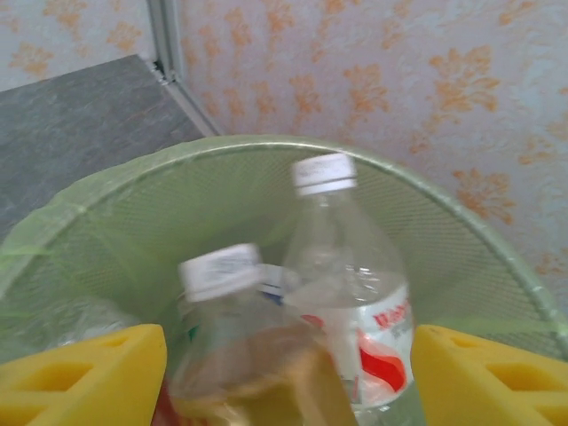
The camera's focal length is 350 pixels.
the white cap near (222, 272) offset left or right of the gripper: 3 centimetres to the left
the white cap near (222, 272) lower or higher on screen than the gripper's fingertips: higher
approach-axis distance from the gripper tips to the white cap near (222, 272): 5 centimetres
